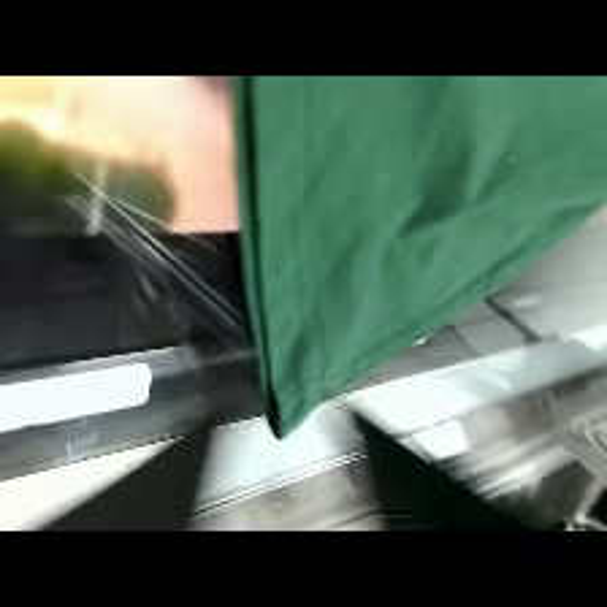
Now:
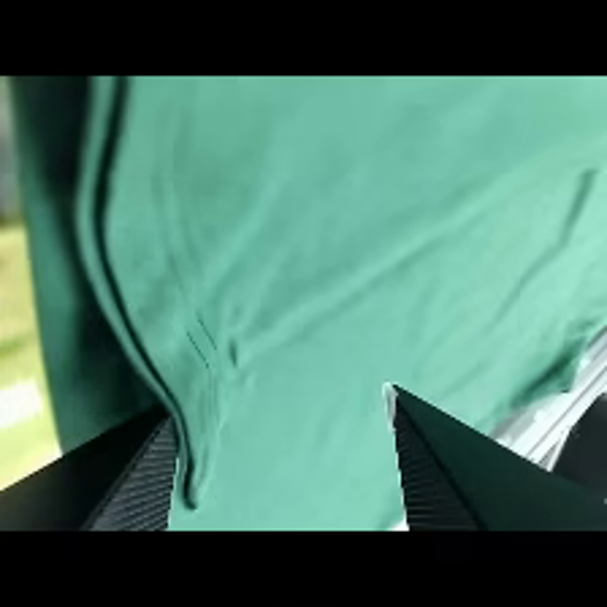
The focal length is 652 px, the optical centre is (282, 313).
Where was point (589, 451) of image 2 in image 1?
out of view
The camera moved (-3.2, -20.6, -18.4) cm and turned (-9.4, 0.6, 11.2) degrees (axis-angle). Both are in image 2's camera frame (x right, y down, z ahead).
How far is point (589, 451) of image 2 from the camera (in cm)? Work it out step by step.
Same point in image 1: out of view, so can't triangulate
Depth by eye ≈ 78.3 cm
